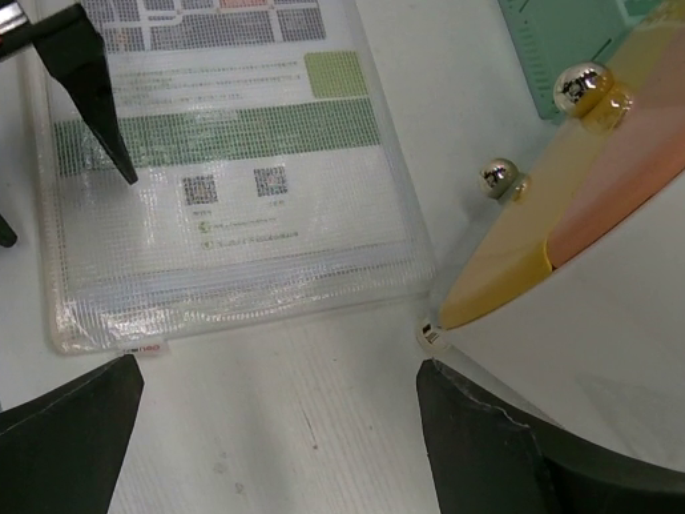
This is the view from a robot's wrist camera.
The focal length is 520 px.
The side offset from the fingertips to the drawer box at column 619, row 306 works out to 9.8 centimetres to the right.
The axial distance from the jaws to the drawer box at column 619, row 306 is 1.5 centimetres.
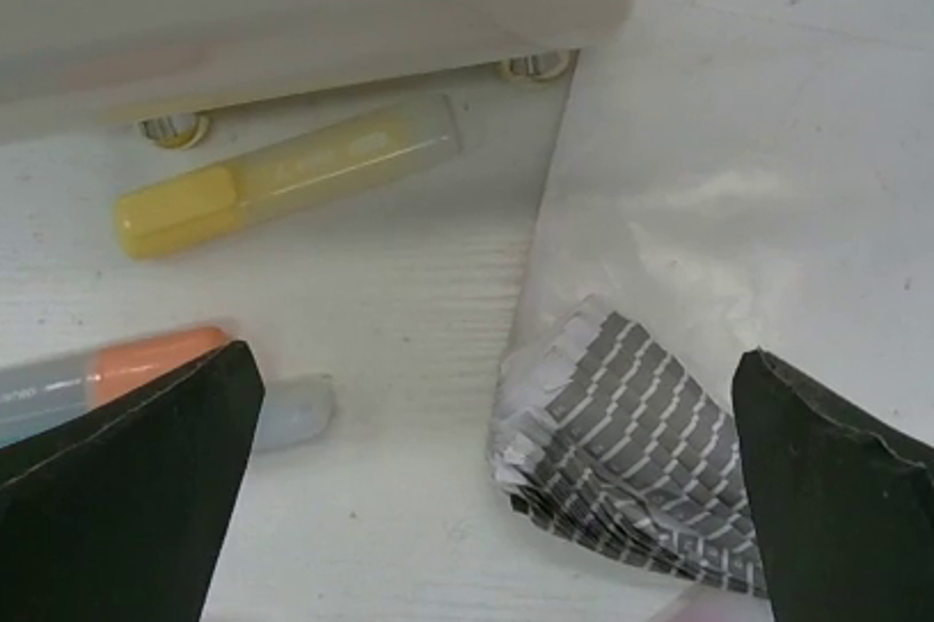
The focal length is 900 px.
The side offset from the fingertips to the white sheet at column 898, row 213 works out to 12.2 centimetres to the right.
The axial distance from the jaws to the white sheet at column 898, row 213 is 11.3 centimetres.
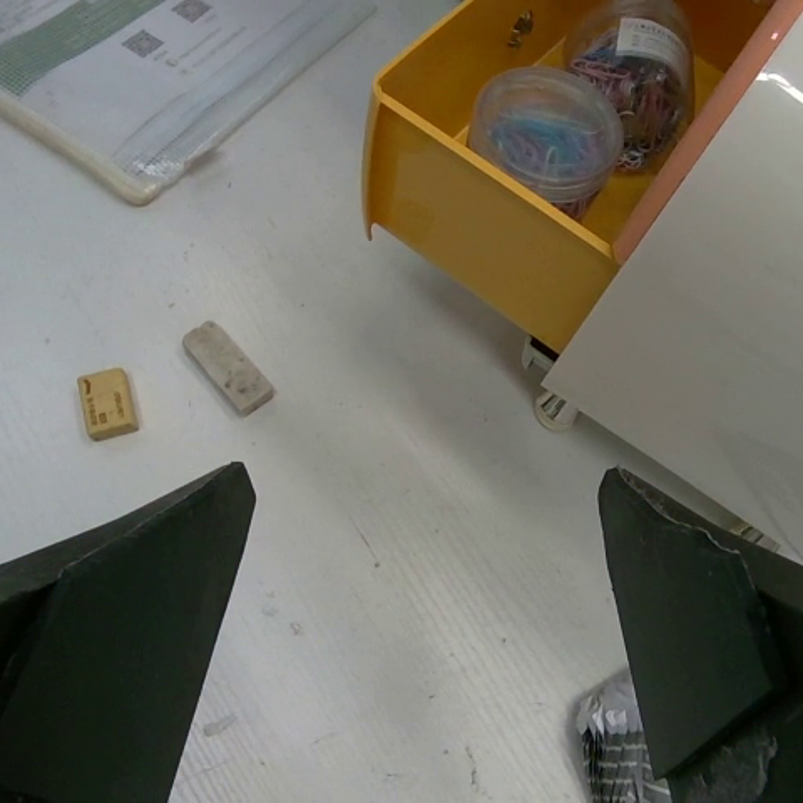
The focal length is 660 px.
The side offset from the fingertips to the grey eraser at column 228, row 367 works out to 11.3 centimetres to the left.
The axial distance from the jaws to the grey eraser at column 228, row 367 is 15.5 centimetres.
